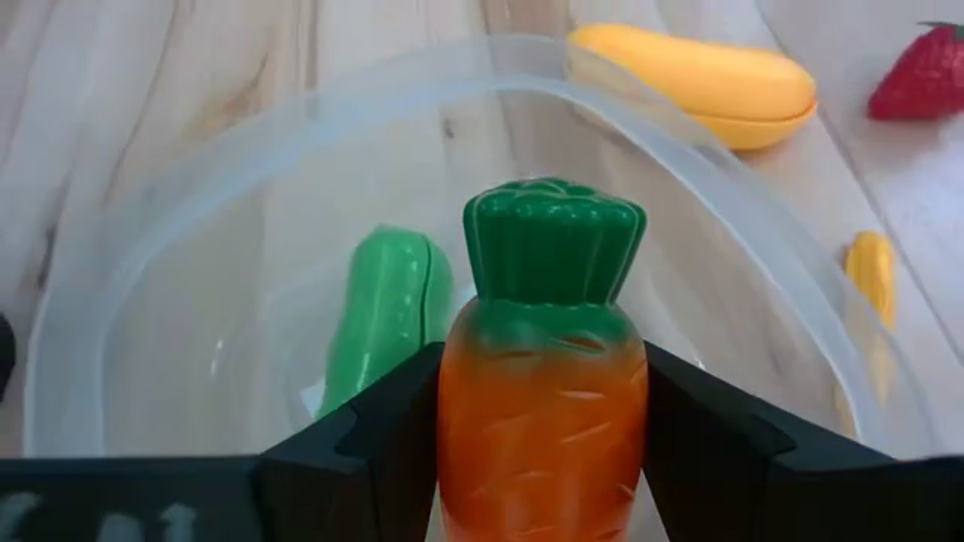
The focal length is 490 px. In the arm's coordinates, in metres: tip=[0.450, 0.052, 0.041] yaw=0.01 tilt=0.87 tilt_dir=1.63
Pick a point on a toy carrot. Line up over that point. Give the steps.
Toy carrot: at (543, 393)
Spot straight below the gripper: (531, 361)
Gap right in the picture ≈ 0.001 m
Gap up in the picture ≈ -0.015 m
Picture right, in the arm's axes = (cos(yaw), sin(yaw)) = (cos(0.01), sin(0.01)) = (1.000, 0.010)
Picture up, in the arm's axes = (-sin(yaw), cos(yaw)) = (-0.010, 1.000)
Move = gap right · picture right + gap up · picture up = 0.001 · (1.000, 0.010) + (-0.015) · (-0.010, 1.000) = (0.001, -0.015) m
Target = tip + move = (0.450, 0.052) + (0.001, -0.015) = (0.451, 0.037) m
Distance to move = √(0.001² + (-0.015)²) = 0.015 m
Lined up before the move (within 0.02 m)? 0.015 < 0.02, so yes
